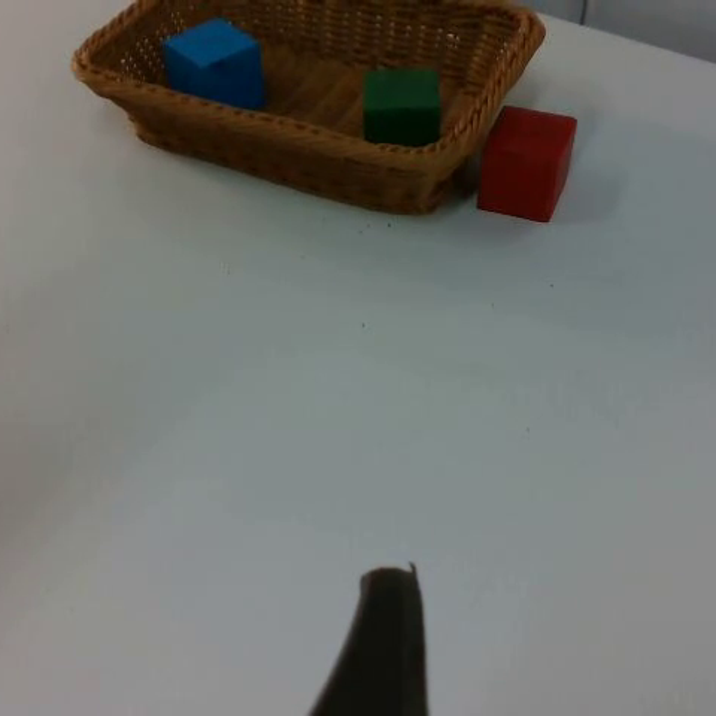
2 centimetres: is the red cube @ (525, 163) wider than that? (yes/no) yes
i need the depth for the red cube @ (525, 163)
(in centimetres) approximately 56.3 centimetres
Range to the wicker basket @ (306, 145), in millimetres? approximately 560 millimetres
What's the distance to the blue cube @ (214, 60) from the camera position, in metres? approximately 0.624 metres
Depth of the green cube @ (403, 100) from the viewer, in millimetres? approximately 576 millimetres
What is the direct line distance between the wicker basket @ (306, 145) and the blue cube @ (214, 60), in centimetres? approximately 11.8 centimetres
